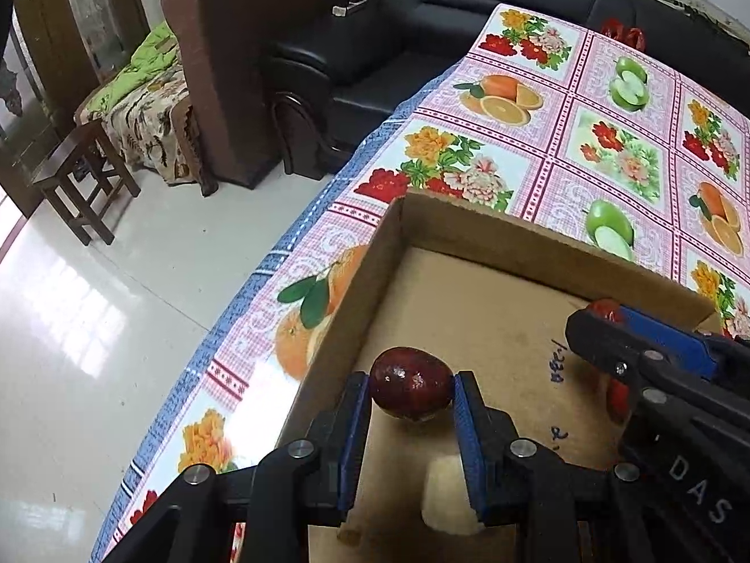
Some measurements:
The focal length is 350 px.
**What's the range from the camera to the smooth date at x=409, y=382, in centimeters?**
10.9 centimeters

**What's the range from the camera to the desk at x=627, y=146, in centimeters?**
26.6 centimeters

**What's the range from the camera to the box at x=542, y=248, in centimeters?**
16.8 centimeters

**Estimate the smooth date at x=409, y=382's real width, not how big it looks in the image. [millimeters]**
28 millimeters

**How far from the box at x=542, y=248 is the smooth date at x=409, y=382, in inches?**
4.0 inches

